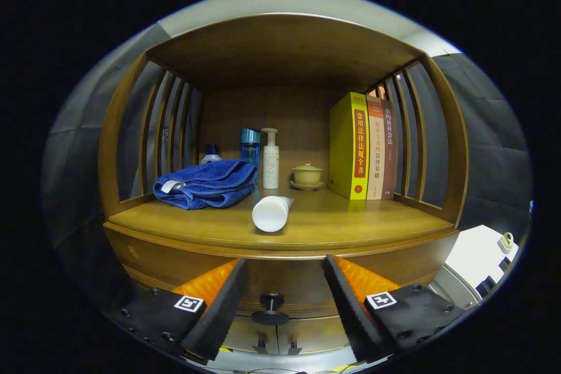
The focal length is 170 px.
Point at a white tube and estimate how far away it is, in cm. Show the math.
Position in the image: (271, 209)
Edge pixels: (254, 206), (286, 217)
Span in pixels = sqrt((286 - 254)**2 + (217 - 206)**2) = 34 px
Real span ~ 3.9 cm
Depth = focal length * real span / span in pixels = 170 * 3.9 / 34 = 19.5 cm
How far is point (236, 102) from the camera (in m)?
0.499
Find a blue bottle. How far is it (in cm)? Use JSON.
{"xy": [250, 135], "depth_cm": 46.0}
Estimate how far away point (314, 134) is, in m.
0.527
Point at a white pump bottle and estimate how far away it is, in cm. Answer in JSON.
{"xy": [271, 149], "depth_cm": 49.5}
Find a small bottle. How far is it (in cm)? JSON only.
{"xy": [211, 157], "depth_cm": 49.2}
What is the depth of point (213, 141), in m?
0.528
